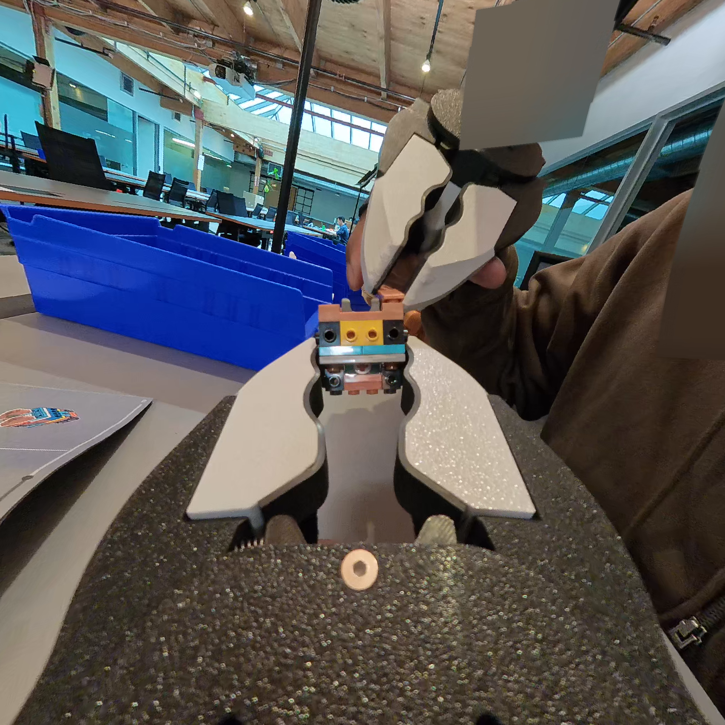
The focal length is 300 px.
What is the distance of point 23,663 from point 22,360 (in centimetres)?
23.8

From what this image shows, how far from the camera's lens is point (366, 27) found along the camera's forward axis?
3887 mm

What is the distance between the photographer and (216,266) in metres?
0.281

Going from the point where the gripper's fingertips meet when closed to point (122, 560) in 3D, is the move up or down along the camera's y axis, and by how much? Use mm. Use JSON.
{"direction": "down", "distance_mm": 45}

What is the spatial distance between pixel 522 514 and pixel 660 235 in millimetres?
323

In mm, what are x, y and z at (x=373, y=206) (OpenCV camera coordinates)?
(5, -70, 137)

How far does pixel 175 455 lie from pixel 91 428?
6.59 inches

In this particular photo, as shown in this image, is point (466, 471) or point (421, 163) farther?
point (421, 163)

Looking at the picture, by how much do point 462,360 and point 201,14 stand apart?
721.2cm

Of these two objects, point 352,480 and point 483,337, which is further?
point 483,337

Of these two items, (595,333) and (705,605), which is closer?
(705,605)

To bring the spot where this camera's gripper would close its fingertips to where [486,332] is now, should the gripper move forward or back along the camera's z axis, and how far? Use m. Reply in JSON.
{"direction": "forward", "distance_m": 0.170}

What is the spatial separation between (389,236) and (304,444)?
0.310ft

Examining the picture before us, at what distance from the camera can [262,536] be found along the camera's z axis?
0.065 m

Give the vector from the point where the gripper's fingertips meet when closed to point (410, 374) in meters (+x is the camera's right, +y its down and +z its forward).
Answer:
(0.017, 0.013, -0.042)

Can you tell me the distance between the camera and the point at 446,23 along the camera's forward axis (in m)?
3.491

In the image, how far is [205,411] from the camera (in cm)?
25.5

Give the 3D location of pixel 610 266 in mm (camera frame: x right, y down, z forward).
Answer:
(232, -90, 285)

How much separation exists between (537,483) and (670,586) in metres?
0.231

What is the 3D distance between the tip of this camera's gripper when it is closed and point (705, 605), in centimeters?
24.8

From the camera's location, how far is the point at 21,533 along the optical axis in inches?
5.57

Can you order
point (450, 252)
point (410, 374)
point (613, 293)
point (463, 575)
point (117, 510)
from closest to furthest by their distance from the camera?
point (463, 575)
point (410, 374)
point (450, 252)
point (117, 510)
point (613, 293)

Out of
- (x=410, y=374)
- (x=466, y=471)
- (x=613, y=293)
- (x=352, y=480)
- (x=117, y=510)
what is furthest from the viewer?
(x=613, y=293)

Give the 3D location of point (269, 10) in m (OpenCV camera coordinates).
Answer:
(-1.259, -4.750, 4.099)

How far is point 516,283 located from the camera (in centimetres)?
326.4

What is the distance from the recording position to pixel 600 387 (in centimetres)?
27.1

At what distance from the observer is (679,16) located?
2370 millimetres
